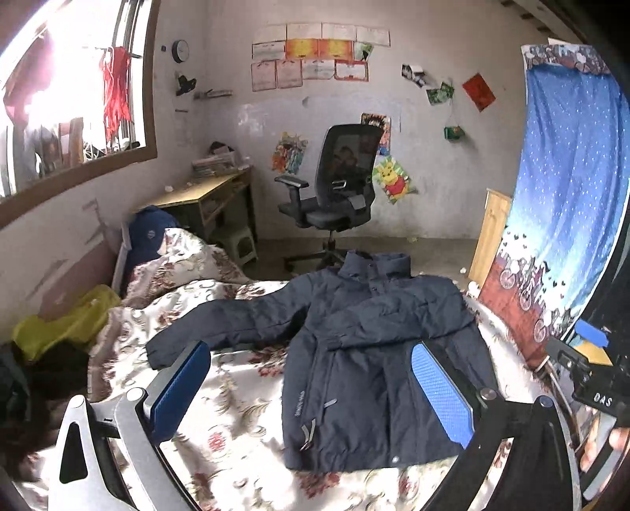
The camera is separated from pixel (245, 368) by 0.49 meters.
Comparing pixel (331, 198) with pixel (402, 240), the object at greater depth is pixel (402, 240).
As for pixel (408, 252) and pixel (299, 106), the farther away is pixel (408, 252).
